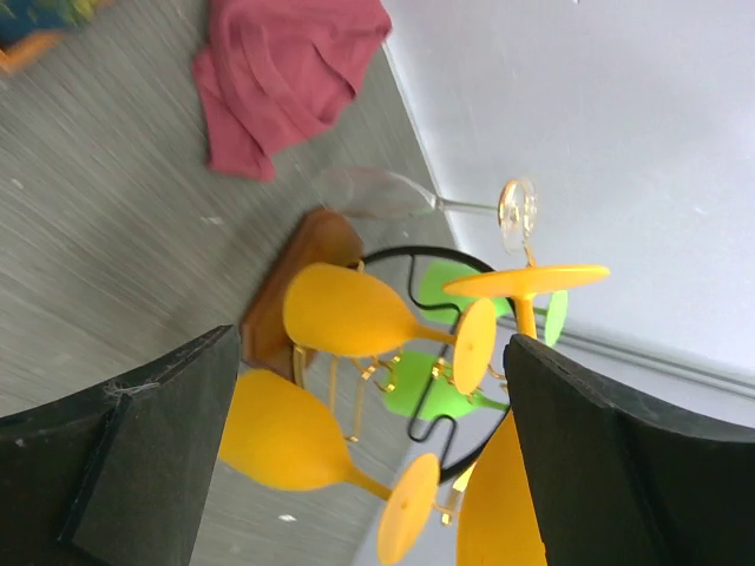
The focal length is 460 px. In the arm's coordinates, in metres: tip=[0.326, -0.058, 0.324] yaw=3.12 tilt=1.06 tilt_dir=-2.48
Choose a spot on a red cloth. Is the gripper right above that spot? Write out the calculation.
Red cloth: at (308, 65)
Spot straight below the gripper: (19, 230)
Offset right in the picture: about 0.263 m
Offset up in the picture: about 0.137 m
Picture right, in the arm's axes = (cos(yaw), sin(yaw)) = (cos(3.12), sin(3.12)) = (-1.000, 0.022)
Picture up, in the arm's axes = (-sin(yaw), cos(yaw)) = (-0.022, -1.000)
Move = offset right * picture right + offset up * picture up = 0.263 * (-1.000, 0.022) + 0.137 * (-0.022, -1.000) = (-0.266, -0.131) m
Target = tip + move = (0.326, -0.058) + (-0.266, -0.131) = (0.060, -0.189) m
Length of the move = sqrt((-0.266)^2 + (-0.131)^2) = 0.297 m
Lined up (within 0.02 m)? 0.297 >= 0.02, so no
